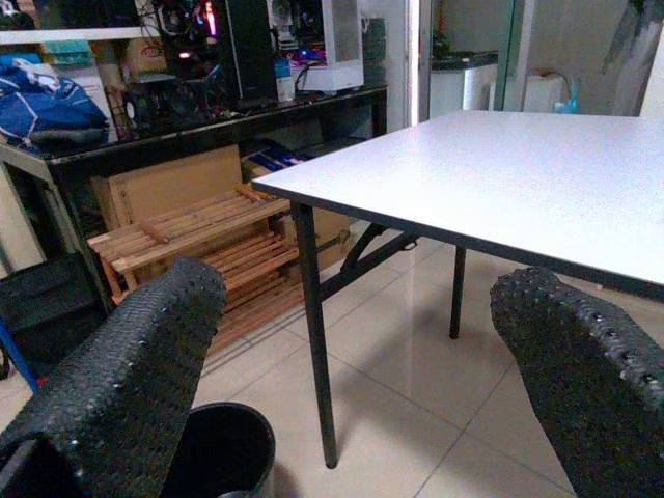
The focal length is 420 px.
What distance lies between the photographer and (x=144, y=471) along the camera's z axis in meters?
0.07

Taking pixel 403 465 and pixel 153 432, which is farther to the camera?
pixel 403 465

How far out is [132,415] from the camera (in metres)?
0.06

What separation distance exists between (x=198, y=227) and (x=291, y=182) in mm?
545

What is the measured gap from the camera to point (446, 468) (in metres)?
0.95

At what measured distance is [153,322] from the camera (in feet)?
0.23

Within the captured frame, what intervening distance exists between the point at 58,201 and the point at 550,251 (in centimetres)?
118.9

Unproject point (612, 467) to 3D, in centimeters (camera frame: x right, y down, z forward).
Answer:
(4.5, 3.6, 6.8)

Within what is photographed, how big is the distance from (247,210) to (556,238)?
3.043ft

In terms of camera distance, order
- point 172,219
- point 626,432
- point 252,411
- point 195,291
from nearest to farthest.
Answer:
point 626,432 < point 195,291 < point 252,411 < point 172,219

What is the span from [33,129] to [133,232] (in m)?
0.46

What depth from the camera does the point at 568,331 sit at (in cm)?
7.7

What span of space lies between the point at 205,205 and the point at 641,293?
3.750ft

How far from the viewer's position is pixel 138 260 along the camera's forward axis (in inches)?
39.74

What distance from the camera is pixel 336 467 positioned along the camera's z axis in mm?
966

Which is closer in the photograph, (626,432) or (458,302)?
(626,432)

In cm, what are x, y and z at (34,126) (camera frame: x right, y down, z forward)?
(-88.5, -35.1, 124.7)

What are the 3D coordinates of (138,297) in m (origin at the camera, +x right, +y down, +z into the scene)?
(-0.036, 0.010, 0.077)

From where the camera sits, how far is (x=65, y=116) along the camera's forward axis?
1313 millimetres

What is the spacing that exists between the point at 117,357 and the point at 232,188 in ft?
4.71

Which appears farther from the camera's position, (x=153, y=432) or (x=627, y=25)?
(x=627, y=25)

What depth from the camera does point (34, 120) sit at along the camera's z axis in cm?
124.4

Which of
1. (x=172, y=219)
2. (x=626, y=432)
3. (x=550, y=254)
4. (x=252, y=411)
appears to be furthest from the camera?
(x=172, y=219)
